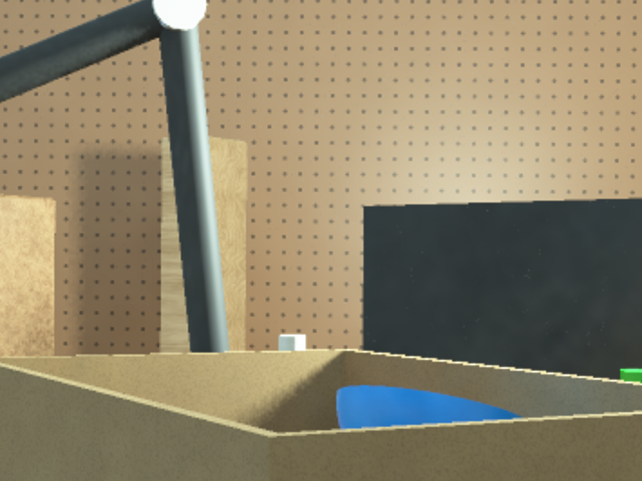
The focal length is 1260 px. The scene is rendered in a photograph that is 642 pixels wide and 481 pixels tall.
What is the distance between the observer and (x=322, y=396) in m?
1.318

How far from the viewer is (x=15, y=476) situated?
101.9cm

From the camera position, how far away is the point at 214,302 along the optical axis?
143.3cm

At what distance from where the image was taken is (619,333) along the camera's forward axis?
1.589 metres

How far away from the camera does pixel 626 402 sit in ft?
3.153
